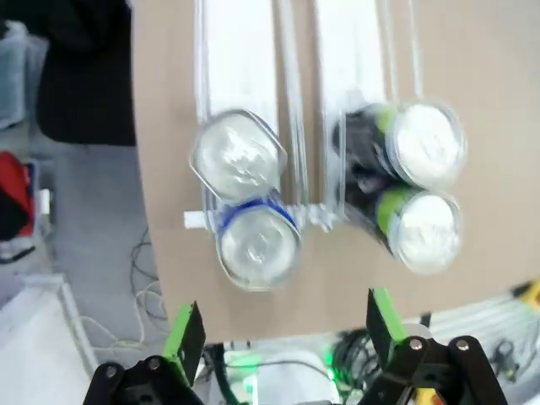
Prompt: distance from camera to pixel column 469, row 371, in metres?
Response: approx. 0.072 metres

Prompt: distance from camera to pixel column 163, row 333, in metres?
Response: approx. 1.344 metres

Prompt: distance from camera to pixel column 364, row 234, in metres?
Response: approx. 0.341 metres

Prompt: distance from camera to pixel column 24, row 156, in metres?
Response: approx. 1.111 metres

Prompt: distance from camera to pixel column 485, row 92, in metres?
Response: approx. 0.309 metres

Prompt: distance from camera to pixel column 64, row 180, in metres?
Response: approx. 1.158 metres

